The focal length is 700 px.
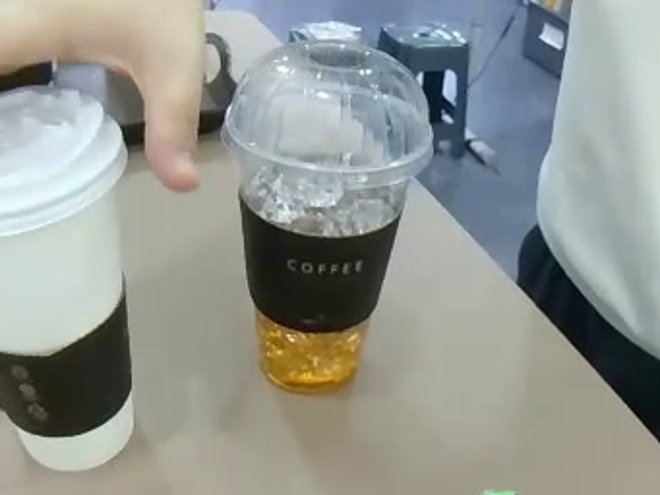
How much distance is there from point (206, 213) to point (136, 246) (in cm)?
6.1

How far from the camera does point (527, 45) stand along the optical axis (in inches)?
134.55

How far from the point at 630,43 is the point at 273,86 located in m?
0.237

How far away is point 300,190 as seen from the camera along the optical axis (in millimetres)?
288

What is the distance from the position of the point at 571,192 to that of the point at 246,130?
0.295 metres

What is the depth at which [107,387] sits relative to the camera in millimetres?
300

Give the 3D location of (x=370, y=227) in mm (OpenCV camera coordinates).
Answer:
(18, -9, 307)

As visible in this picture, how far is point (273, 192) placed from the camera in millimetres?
295

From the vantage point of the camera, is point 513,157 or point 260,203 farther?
point 513,157

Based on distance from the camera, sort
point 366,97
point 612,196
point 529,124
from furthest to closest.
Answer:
point 529,124
point 612,196
point 366,97

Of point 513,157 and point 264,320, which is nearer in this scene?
point 264,320

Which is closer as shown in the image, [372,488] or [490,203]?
[372,488]

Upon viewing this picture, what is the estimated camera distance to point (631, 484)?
0.330 metres

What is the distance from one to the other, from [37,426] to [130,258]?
18.1 centimetres

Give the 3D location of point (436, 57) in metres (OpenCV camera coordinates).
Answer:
(0.352, -0.642, 2.281)

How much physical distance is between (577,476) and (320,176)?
204 millimetres

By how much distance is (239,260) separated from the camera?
46.3 cm

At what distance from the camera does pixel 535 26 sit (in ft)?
10.986

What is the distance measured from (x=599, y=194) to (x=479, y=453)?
0.215 metres

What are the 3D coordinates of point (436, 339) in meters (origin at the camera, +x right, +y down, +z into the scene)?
(0.064, 0.055, 0.414)

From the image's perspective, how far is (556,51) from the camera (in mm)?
3177

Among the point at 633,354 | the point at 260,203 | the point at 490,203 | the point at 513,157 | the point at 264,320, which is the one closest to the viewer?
the point at 260,203

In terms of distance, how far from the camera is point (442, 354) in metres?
0.402
